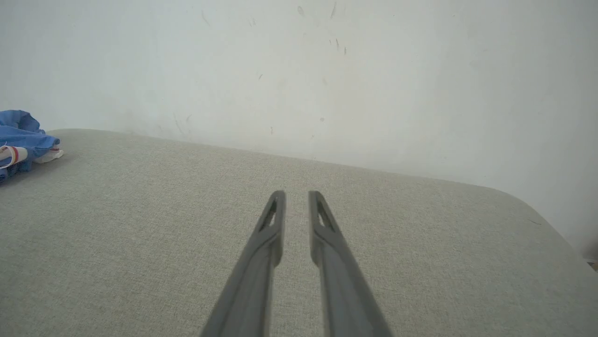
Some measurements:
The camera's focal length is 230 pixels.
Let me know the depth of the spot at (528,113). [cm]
Roughly 47.4 centimeters.

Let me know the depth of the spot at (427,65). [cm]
Roughly 46.0 centimeters.

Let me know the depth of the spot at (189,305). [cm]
Roughly 20.9 centimeters.

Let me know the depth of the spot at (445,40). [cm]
Roughly 43.2 centimeters.

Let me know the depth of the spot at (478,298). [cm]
Roughly 24.2 centimeters.

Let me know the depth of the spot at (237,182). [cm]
Roughly 36.8 centimeters.

